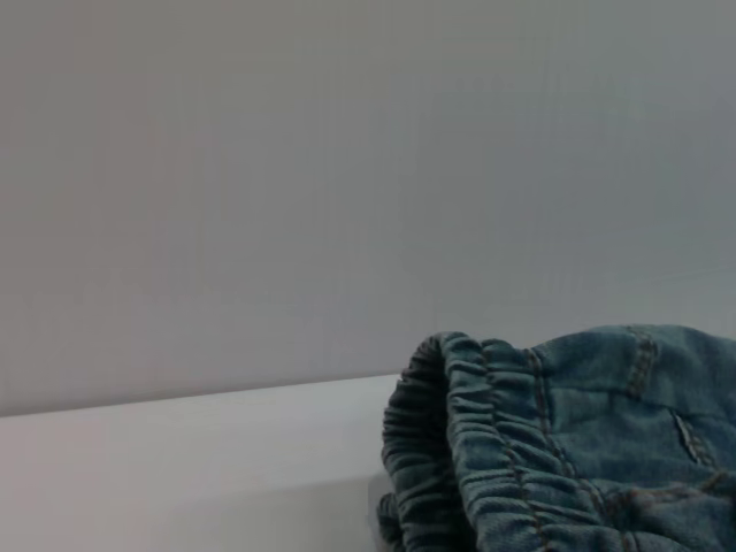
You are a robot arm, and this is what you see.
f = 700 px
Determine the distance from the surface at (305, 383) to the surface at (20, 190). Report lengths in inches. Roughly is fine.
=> Around 7 inches
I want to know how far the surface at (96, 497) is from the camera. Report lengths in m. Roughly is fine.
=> Around 0.30 metres
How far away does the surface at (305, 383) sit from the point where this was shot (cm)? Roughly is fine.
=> Around 38 centimetres
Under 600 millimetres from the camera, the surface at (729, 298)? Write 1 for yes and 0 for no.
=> 1
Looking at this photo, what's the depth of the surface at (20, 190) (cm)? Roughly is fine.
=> Around 30 centimetres
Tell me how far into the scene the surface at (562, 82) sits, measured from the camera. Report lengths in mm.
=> Around 334 millimetres
